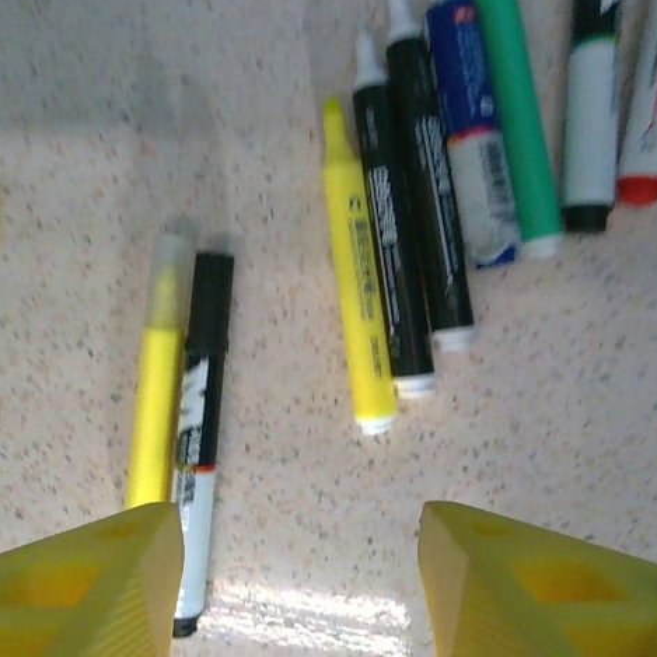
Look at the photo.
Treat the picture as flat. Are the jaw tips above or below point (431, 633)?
above
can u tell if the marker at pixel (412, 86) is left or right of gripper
right
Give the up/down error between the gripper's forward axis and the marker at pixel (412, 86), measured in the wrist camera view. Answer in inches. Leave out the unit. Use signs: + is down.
-2.5
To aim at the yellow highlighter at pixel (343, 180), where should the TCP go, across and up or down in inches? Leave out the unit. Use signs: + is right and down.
0.6, -1.3
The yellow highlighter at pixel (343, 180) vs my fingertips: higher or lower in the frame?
higher
